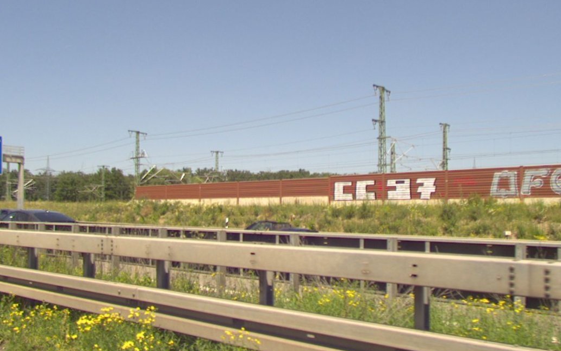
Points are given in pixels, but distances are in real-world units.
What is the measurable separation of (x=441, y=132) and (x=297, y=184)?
33663 mm

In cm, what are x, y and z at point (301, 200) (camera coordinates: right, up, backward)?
(178, -210, -4659)

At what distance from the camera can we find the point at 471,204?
36.6m

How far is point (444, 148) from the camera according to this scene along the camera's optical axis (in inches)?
2917

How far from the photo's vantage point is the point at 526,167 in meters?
35.5

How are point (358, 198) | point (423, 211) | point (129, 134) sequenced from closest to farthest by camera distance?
point (423, 211) → point (358, 198) → point (129, 134)

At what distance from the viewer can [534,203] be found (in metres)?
34.9

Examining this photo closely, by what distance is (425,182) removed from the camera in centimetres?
3977

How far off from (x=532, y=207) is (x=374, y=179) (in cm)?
1208

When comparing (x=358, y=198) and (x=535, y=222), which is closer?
(x=535, y=222)

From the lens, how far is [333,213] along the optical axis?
41.4m

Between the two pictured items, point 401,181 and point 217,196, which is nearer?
point 401,181

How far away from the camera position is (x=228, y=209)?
49.2 metres

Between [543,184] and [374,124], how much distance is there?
64.0ft

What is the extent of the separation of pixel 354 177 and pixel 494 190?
10.8m

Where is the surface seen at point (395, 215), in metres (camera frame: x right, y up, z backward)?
(8.03, -2.72, -38.15)

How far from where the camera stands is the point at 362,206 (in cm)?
3961

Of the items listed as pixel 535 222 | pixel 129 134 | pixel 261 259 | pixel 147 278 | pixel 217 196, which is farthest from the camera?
pixel 129 134

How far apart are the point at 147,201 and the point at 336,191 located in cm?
2291

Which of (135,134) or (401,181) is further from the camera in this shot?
(135,134)

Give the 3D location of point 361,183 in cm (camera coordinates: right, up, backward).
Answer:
(640, -63, -4317)

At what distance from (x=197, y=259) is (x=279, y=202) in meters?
29.9

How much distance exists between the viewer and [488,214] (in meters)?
34.7
